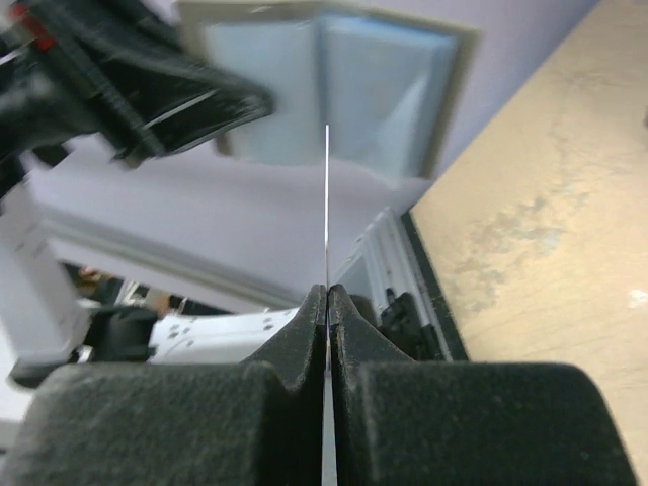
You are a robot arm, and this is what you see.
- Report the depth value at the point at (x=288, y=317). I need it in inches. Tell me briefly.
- Approximately 18.2 inches.
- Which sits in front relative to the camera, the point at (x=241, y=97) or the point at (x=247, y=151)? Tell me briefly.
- the point at (x=241, y=97)
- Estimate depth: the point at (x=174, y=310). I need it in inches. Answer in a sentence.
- It's about 50.1 inches away.
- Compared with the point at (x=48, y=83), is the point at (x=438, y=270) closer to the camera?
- no
